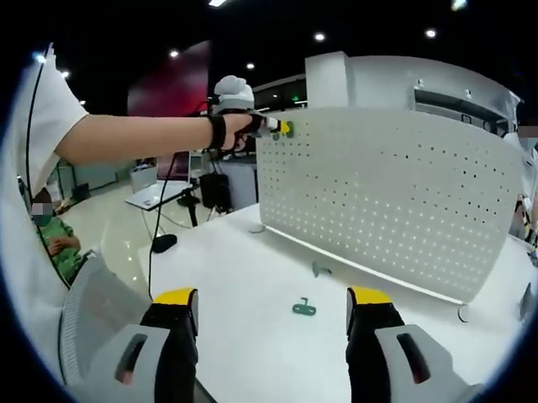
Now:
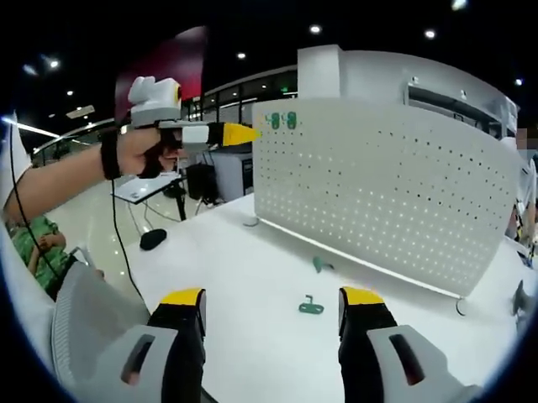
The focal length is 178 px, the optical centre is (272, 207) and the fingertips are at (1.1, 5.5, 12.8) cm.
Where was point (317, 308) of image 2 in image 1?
[310, 310]
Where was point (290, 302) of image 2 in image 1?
[286, 305]
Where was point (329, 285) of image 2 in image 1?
[326, 289]
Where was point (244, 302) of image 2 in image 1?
[242, 303]
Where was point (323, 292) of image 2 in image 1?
[318, 295]
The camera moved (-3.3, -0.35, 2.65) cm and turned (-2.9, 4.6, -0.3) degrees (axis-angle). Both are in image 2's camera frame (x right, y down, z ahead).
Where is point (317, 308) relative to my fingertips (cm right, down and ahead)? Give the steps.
In image 1: (310, 310)
Lens distortion: too large to triangulate
Depth by eye ≈ 27.0 cm
Right of the camera ≈ 8.1 cm
Down from the camera ≈ 18.0 cm
Offset = (right, down, depth) - fingertips = (8.1, 18.0, 27.0) - (1.1, 5.5, 12.8) = (7.0, 12.5, 14.2) cm
If I closed now, would that point be between the fingertips? no
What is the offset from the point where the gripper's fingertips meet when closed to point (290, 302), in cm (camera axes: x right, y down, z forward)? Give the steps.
In image 1: (286, 305)
Lens distortion: noticeable, but triangulation still works here
Corrected for the turn = (286, 305) rotated by (2.9, -4.6, 0.3) degrees = (271, 293)
Parallax in x = 271 - 290 = -19 px
Pixels from centre = 271 - 272 = -1 px
Depth = (focal length · move right - pixels from centre · move ahead) / parallax = (178 · (-3.3) - (-1) · 2.65) / (-19) = (-587.4 - (-2.65)) / (-19) = -584.75 / (-19) = 30.8 cm
Right of the camera ≈ 3.6 cm
Down from the camera ≈ 18.5 cm
Offset = (right, down, depth) - fingertips = (3.6, 18.5, 30.8) - (1.1, 5.5, 12.8) = (2.5, 13.0, 18.0) cm
If I closed now, would that point be between the fingertips? no
